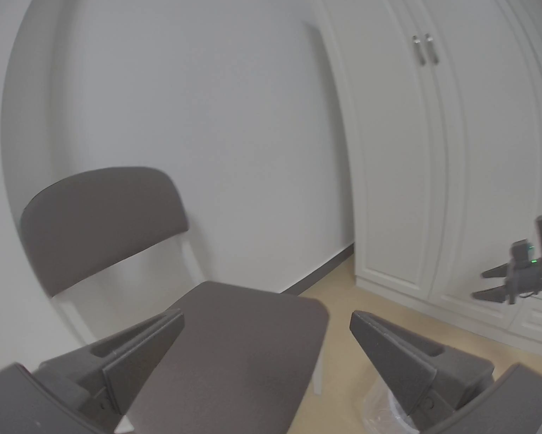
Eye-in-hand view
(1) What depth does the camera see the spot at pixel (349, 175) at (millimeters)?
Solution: 1129
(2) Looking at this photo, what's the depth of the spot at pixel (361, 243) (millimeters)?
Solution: 848
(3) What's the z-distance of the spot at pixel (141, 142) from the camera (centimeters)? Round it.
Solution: 48
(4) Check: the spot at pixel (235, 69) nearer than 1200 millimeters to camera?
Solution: Yes
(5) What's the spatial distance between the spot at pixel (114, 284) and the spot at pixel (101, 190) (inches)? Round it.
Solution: 15
